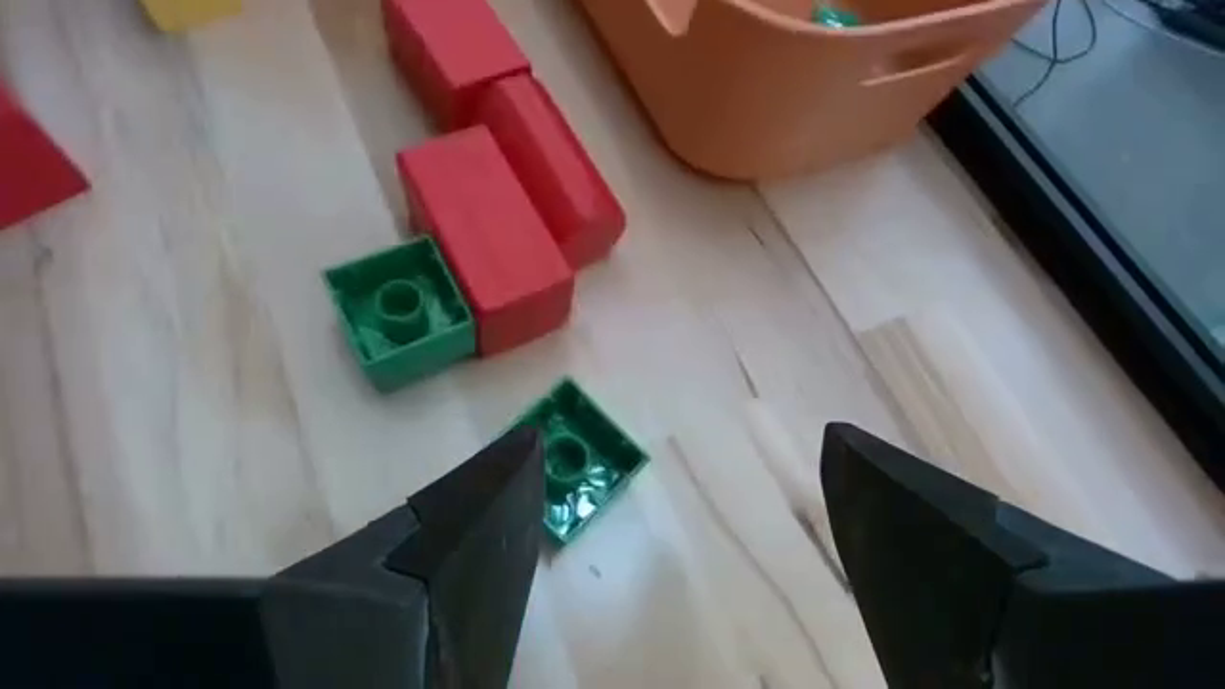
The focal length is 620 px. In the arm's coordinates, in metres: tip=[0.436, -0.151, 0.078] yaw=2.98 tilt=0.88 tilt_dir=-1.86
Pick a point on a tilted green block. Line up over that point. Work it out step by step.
Tilted green block: pixel (573, 460)
Going straight down, the gripper lands at: (621, 542)
Gap right in the image ≈ -0.016 m
Gap up in the image ≈ 0.017 m
Image right, in the arm's axes = (cos(yaw), sin(yaw)) = (cos(2.98), sin(2.98)) = (-0.987, 0.161)
Image up, in the arm's axes = (-sin(yaw), cos(yaw)) = (-0.161, -0.987)
Move = gap right × image right + gap up × image up = -0.016 × (-0.987, 0.161) + 0.017 × (-0.161, -0.987) = (0.013, -0.019) m
New position = tip + move = (0.436, -0.151) + (0.013, -0.019) = (0.449, -0.170) m
Distance to move = √(0.013² + (-0.019)²) = 0.023 m
Lined up before moving (within 0.02 m)? 0.023 ≥ 0.02, so no
